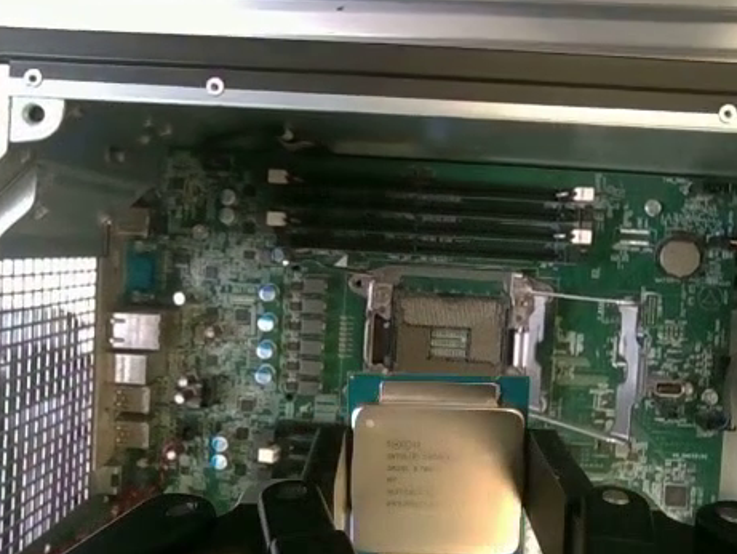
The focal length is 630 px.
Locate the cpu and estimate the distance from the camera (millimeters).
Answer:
(438,482), 143 millimeters

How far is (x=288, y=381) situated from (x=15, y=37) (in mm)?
202

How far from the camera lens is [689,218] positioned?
1.040ft

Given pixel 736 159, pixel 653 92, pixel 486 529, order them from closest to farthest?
1. pixel 486 529
2. pixel 653 92
3. pixel 736 159

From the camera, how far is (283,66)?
170 mm

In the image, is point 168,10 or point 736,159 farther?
point 168,10

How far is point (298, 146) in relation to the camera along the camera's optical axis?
0.309 m

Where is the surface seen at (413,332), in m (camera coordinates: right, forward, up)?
(0.023, 0.322, -0.028)

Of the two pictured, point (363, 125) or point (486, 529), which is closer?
point (486, 529)

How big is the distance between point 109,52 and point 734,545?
17.9 cm

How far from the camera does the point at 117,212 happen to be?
265 mm

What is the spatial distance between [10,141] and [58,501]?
0.155 metres

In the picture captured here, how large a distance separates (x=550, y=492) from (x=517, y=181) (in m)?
0.220

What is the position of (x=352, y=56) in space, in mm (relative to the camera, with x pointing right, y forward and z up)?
(-4, 169, 59)

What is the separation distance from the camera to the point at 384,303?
320mm

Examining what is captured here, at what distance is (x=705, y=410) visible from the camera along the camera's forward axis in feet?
1.048

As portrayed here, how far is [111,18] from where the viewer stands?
0.351 meters

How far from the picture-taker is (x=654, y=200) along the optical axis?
31.7cm
